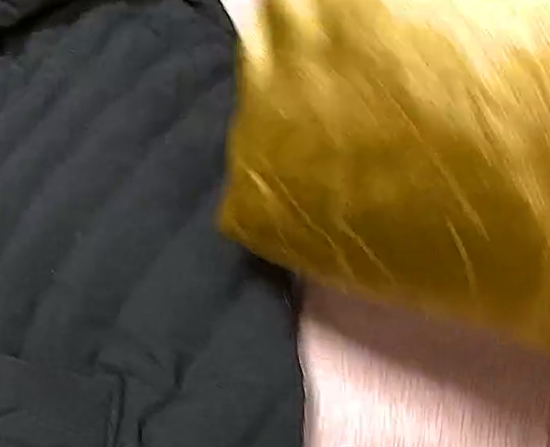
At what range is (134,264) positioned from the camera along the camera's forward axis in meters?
0.14

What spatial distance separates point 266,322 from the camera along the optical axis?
132 mm

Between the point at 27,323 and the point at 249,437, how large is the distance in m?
0.08

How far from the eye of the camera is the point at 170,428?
4.96 inches

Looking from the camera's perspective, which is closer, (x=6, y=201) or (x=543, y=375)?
(x=543, y=375)

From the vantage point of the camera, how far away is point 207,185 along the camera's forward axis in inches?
5.84

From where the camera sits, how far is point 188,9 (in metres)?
0.17

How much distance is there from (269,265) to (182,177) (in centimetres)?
3.9

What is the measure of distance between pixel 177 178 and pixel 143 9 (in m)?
0.07

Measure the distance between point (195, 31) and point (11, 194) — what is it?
0.08 meters

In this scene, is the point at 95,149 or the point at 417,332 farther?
the point at 95,149

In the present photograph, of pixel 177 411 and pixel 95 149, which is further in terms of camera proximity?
pixel 95 149

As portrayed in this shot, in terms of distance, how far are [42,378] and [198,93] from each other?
10.3 cm

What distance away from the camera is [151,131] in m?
0.16

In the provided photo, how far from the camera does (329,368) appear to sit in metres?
0.13

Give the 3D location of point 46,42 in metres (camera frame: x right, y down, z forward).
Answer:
(-0.085, -0.075, 0.172)

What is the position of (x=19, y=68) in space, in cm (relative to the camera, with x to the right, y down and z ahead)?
(-9.5, -6.5, 17.0)

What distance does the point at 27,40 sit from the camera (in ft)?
0.58

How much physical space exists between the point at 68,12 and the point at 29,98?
0.138ft

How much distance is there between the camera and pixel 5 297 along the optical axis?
146mm

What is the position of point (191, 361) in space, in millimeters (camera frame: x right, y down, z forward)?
(-23, 38, 133)
